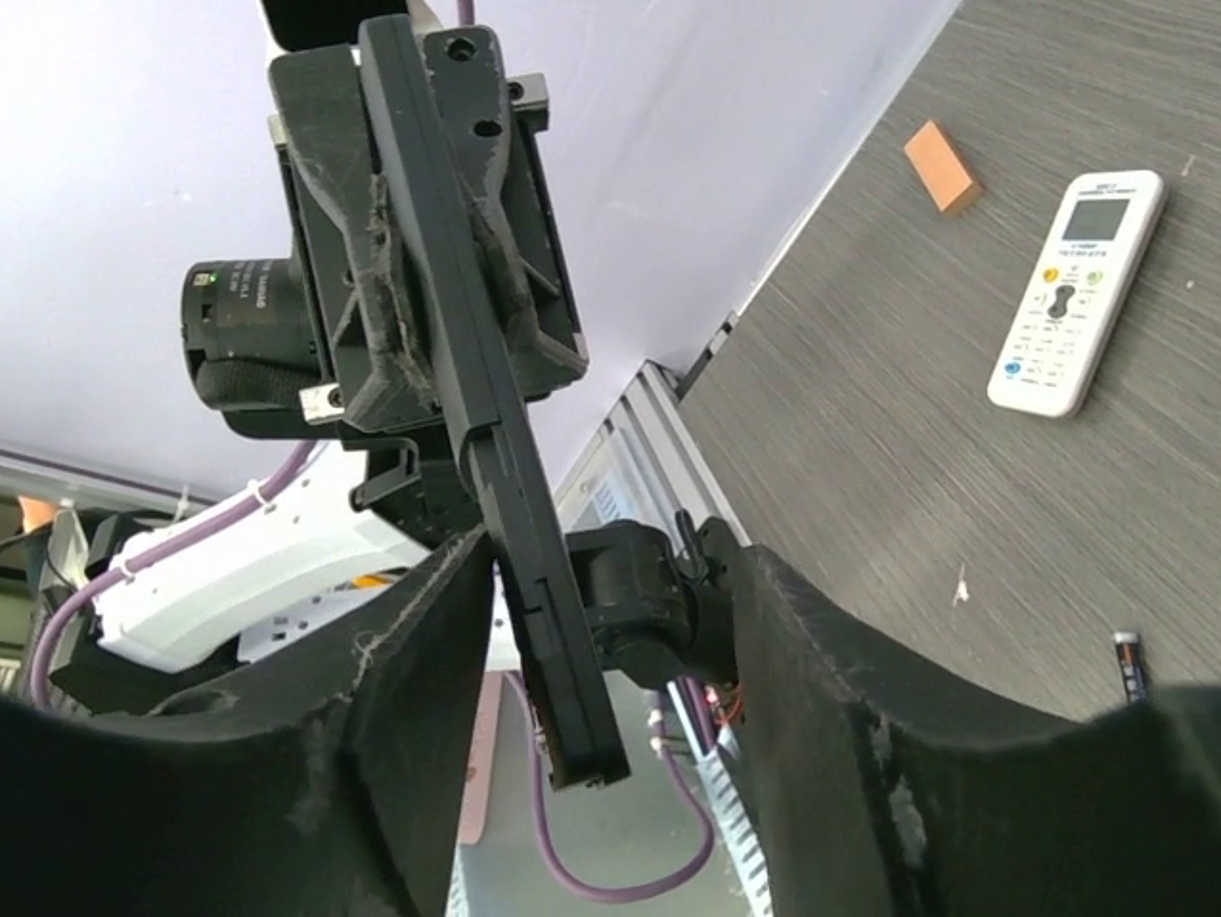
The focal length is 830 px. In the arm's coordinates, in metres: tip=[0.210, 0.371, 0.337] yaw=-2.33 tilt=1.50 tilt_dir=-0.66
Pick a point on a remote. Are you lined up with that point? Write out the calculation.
Remote: pixel (1110, 203)
Going straight down, the gripper lands at: (611, 553)
Gap right in the image ≈ 0.032 m
Gap up in the image ≈ 0.271 m
Image right, in the arm's axes = (cos(yaw), sin(yaw)) = (cos(-2.33), sin(-2.33)) = (-0.688, -0.725)
Image up, in the arm's axes = (-sin(yaw), cos(yaw)) = (0.725, -0.688)
Move = gap right * image right + gap up * image up = 0.032 * (-0.688, -0.725) + 0.271 * (0.725, -0.688) = (0.174, -0.210) m
Target = tip + move = (0.210, 0.371) + (0.174, -0.210) = (0.384, 0.161) m
Length of the move = sqrt(0.174^2 + (-0.210)^2) = 0.273 m
Lined up (within 0.02 m)? 0.273 >= 0.02, so no
